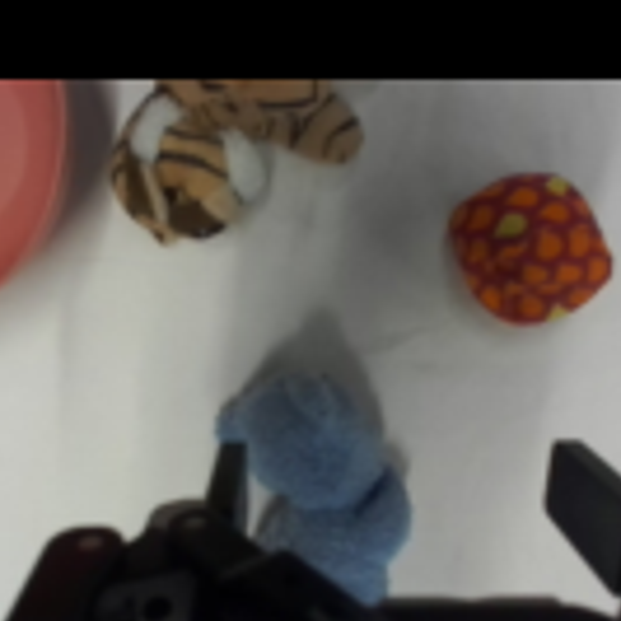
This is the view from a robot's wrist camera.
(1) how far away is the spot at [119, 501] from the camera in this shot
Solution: Seen from the camera, the spot at [119, 501] lies at a depth of 30.4 cm.
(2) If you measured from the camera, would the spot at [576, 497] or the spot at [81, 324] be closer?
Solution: Between the spot at [576, 497] and the spot at [81, 324], the one closer to the camera is the spot at [576, 497].
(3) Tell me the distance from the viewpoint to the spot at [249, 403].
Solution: From the viewpoint of this photo, the spot at [249, 403] is 26.8 cm away.
